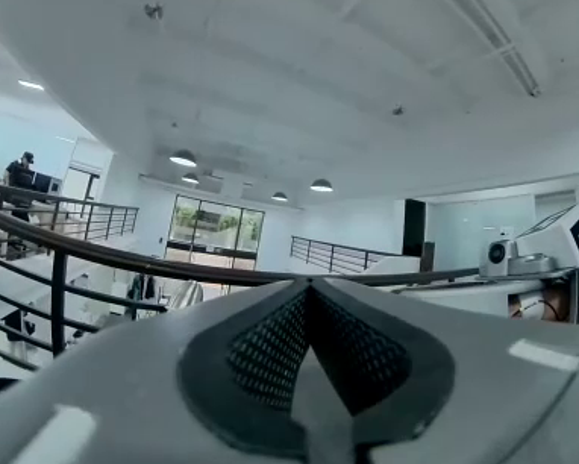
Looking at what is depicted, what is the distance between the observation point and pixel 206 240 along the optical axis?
7.197 metres

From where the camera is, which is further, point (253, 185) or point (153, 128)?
point (253, 185)

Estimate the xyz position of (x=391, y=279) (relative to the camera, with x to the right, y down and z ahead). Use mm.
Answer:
(714, 363, 1573)

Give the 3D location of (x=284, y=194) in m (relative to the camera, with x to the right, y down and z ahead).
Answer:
(-0.176, -1.161, 7.188)

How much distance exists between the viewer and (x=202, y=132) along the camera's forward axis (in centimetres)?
494.6

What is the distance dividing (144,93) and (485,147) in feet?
20.784

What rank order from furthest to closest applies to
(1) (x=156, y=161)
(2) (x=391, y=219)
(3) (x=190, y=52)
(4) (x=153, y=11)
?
(1) (x=156, y=161)
(2) (x=391, y=219)
(3) (x=190, y=52)
(4) (x=153, y=11)

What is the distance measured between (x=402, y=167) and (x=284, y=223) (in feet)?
13.783

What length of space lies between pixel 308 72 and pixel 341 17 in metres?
1.094

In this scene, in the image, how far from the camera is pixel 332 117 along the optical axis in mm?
3877

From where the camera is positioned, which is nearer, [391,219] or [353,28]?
[353,28]

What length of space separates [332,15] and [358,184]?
3834mm

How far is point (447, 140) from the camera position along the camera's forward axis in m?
3.245

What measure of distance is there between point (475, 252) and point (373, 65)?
4273 millimetres

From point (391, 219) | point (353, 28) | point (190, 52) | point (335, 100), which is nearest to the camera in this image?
point (353, 28)

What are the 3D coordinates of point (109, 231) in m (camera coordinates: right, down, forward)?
(-4.162, 0.193, 4.746)

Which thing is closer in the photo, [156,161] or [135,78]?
[135,78]

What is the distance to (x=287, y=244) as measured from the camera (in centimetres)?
743.6

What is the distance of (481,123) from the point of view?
2.706 m

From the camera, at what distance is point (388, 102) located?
10.529ft

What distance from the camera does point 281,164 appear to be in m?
6.232

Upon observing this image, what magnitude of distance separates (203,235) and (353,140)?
5.311 metres

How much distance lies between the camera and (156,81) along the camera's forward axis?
326.9cm
